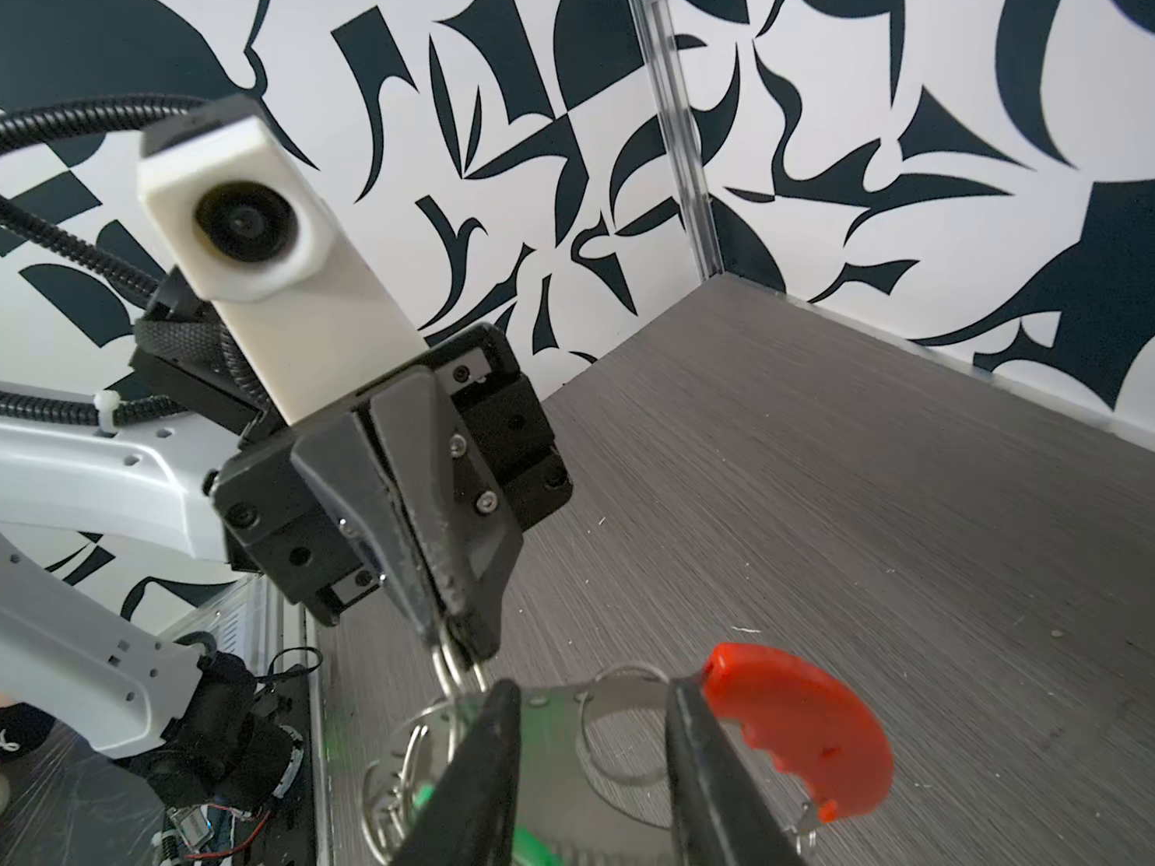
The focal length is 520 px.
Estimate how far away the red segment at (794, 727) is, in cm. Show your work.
True size ~ 2.3 cm
Edge pixels: (769, 753), (841, 682)
Size in pixels = sqrt((841 - 769)**2 + (753 - 682)**2) = 101 px
Distance from the camera = focal length * true size / size in pixels = 520 * 2.3 / 101 = 11.8 cm
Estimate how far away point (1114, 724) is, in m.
0.313
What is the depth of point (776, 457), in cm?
54.0
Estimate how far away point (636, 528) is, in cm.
54.3
